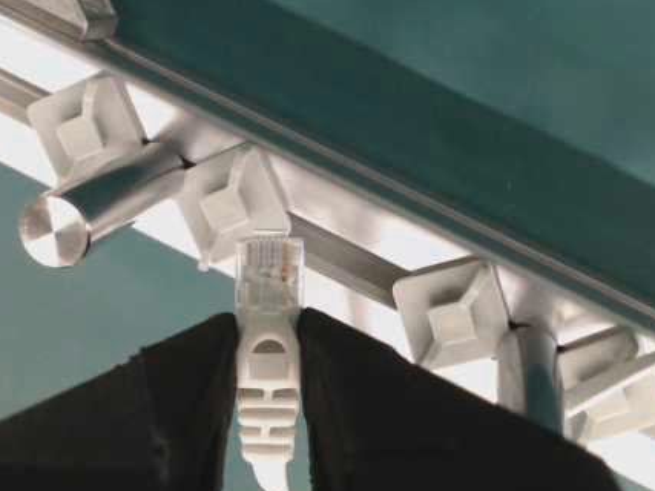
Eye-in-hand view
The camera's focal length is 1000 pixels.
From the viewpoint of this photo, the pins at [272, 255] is 0.16 metres away.
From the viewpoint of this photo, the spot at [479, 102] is 0.22 metres away.
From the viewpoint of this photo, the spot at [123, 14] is 0.23 metres away.
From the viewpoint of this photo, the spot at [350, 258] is 0.20 metres away.
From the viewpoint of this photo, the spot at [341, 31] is 0.22 metres away.
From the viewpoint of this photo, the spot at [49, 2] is 0.20 metres away.
